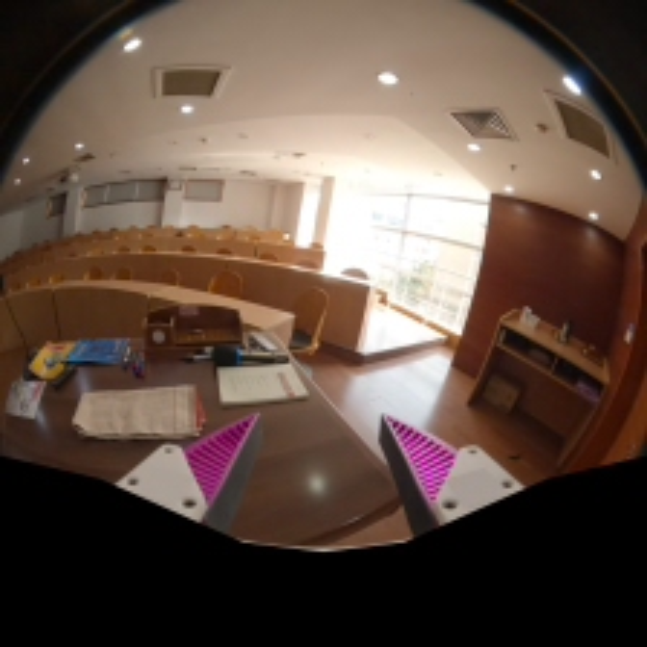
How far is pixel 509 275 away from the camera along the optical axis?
8.513 feet

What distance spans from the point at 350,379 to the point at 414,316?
2.653 meters

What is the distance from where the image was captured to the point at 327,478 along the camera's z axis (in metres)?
0.461

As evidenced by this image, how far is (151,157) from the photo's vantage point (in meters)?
2.736

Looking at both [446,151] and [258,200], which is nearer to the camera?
[446,151]

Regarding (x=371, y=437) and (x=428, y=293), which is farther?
(x=428, y=293)

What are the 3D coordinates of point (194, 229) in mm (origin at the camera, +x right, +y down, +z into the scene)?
(-2939, -2119, 4952)

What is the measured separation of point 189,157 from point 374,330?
4458 mm

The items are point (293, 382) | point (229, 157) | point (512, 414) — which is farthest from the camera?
point (229, 157)

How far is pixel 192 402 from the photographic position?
1.890ft

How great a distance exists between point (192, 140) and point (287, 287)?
2438 millimetres

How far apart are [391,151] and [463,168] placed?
0.887 meters

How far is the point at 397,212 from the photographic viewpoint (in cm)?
495.0

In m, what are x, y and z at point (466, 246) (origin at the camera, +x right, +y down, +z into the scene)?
(2.504, -1.327, 3.793)

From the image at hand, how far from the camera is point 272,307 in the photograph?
308.2 cm

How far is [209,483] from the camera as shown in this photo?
77 mm

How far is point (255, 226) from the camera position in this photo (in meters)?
7.096

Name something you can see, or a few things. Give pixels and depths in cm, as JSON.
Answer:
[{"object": "round wooden table", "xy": [275, 478], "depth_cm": 44.2}, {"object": "towel", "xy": [137, 411], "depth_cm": 47.9}]
